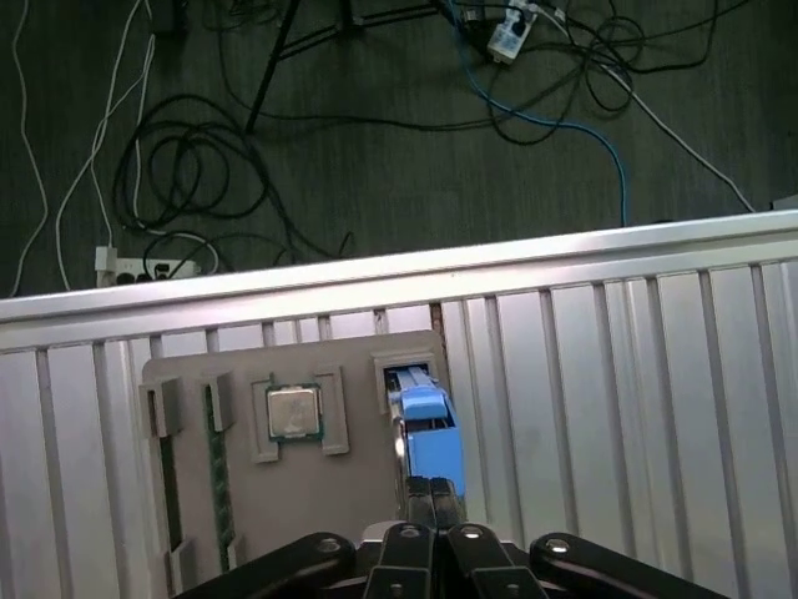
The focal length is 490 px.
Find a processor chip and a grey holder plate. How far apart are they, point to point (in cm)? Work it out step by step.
Processor chip: pixel (292, 412), depth: about 32.8 cm
Grey holder plate: pixel (299, 498), depth: about 33.8 cm
Gap in the image plane: about 6.2 cm
Depth gap = 33.8 - 32.8 = 1.0 cm
Total distance = sqrt(gap in the image plane^2 + depth gap^2) = sqrt(6.2^2 + 1.0^2) = 6.3 cm
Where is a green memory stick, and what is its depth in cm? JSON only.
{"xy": [218, 486], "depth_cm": 32.0}
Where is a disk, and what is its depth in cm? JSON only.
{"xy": [422, 412], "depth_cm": 19.6}
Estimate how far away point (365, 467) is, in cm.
33.9
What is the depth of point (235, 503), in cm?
33.6
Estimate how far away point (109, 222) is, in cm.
119.7
